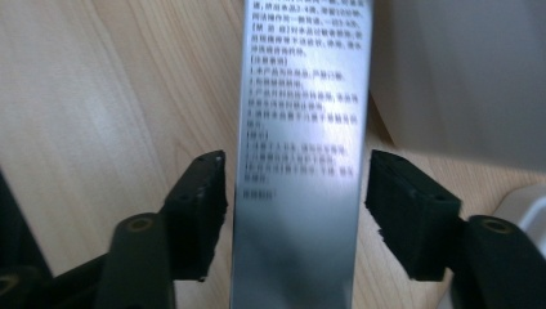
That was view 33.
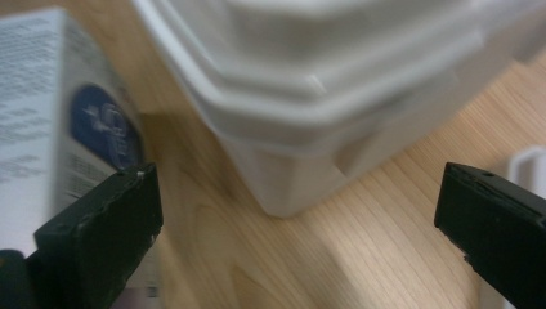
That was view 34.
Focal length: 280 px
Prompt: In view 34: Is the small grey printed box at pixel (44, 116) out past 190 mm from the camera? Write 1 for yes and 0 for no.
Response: 0

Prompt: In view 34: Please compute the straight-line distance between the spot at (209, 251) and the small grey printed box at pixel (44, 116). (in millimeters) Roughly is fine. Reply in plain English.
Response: Straight line: 104 mm.

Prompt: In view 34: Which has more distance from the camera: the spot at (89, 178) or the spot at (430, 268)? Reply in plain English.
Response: It's the spot at (430, 268).

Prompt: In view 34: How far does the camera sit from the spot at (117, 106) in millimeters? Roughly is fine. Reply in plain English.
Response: Somewhere near 154 mm.

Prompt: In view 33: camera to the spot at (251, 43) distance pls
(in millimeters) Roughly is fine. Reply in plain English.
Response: 97 mm from the camera.

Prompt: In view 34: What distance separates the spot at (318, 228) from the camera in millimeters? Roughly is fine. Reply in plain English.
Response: The spot at (318, 228) sits about 167 mm away.

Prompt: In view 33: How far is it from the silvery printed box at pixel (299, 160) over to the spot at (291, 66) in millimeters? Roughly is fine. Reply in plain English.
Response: Estimated: 33 mm.

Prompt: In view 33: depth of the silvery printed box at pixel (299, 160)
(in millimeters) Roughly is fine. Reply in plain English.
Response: It's roughly 98 mm from the lens.

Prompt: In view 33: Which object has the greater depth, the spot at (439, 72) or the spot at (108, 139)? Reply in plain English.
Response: The spot at (108, 139) is further away.

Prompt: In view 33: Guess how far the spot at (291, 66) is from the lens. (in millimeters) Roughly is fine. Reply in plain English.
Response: 98 mm or so.

